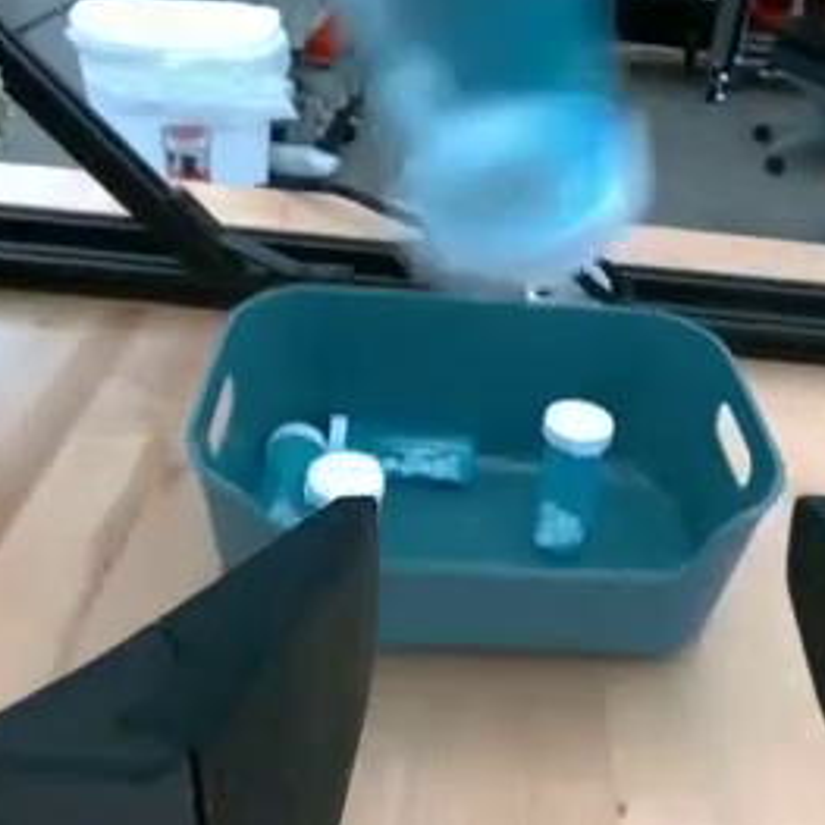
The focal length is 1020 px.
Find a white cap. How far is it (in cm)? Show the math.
Location: (343, 475)
Opposite edges: (305, 479), (384, 479)
Apparent size = 384 - 305 = 79 px
True size ≈ 2.7 cm
Distance = focal length · true size / apparent size = 1020 · 2.7 / 79 = 34.9 cm
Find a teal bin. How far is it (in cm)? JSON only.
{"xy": [434, 365], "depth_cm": 44.7}
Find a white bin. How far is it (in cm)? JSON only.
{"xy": [183, 58], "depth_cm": 207.0}
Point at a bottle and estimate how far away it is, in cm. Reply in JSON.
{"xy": [575, 418], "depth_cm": 39.3}
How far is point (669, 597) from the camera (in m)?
0.346
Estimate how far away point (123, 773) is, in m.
0.050
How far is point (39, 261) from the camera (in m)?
0.566
